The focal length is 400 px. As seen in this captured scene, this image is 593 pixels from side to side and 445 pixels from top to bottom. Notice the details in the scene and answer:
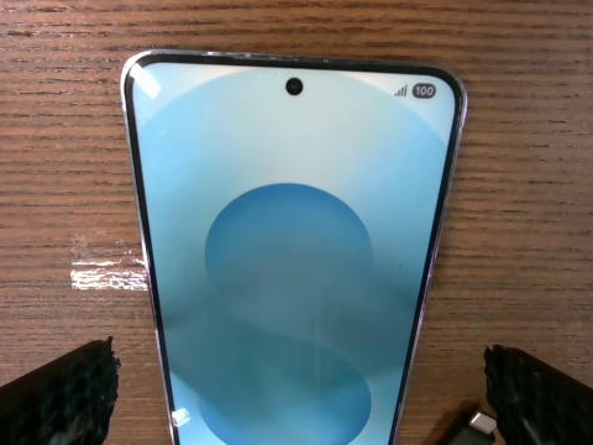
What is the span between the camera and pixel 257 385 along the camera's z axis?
0.116 metres

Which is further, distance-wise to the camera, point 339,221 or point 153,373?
point 153,373

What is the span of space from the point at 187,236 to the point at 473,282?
0.078 m

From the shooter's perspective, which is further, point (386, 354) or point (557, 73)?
point (386, 354)

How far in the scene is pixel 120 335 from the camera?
0.389ft

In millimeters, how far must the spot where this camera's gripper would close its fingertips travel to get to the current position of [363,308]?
21

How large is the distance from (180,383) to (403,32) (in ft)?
0.358

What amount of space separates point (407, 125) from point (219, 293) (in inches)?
2.41

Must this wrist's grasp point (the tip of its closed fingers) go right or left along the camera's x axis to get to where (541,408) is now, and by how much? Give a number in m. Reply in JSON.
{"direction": "right", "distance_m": 0.046}

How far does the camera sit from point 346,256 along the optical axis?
9.9cm

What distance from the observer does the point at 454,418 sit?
13.3 cm

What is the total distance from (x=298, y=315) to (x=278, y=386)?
1.00 inches

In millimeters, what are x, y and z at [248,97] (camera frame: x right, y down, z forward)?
(-10, -26, 84)

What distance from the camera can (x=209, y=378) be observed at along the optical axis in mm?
115

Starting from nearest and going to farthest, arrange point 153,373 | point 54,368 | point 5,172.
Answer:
point 54,368 < point 5,172 < point 153,373

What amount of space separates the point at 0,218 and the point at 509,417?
0.437 feet

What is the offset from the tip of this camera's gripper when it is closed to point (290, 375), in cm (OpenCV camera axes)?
(-0.4, 0.9, 1.9)

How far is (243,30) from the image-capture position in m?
0.085

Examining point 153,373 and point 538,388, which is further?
point 153,373

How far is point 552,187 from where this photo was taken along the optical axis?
0.327 feet

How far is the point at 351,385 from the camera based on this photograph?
11.5 cm

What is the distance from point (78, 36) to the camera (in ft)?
0.282

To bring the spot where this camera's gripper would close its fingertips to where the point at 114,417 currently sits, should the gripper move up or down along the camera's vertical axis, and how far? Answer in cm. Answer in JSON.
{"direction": "down", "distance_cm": 3.0}

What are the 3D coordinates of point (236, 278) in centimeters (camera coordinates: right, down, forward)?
(-1.5, 1.4, 10.1)

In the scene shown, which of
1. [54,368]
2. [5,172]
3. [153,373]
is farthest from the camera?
[153,373]

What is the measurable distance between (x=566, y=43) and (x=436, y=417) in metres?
0.116

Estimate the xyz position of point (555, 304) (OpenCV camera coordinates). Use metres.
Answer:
(0.076, 0.024, 0.114)
